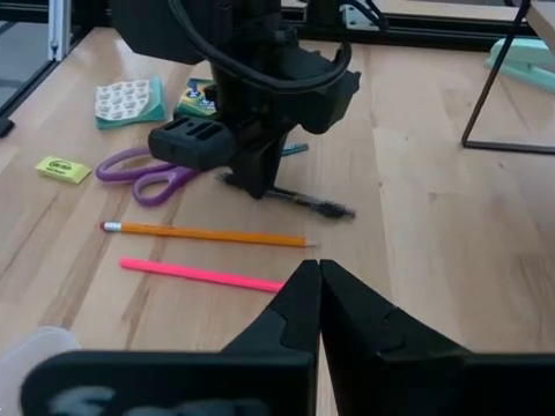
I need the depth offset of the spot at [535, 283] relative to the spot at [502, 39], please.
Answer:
-22.1 centimetres
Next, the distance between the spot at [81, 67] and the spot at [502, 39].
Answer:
57.9 centimetres
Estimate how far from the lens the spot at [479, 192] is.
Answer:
36.0 centimetres
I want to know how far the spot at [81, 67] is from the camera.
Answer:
49.9 centimetres
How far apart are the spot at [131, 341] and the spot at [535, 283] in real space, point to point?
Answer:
31.2 centimetres
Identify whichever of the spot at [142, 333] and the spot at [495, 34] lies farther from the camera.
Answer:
the spot at [495, 34]
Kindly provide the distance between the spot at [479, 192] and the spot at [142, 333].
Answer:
32.4 centimetres
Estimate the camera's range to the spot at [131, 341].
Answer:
26.0 centimetres
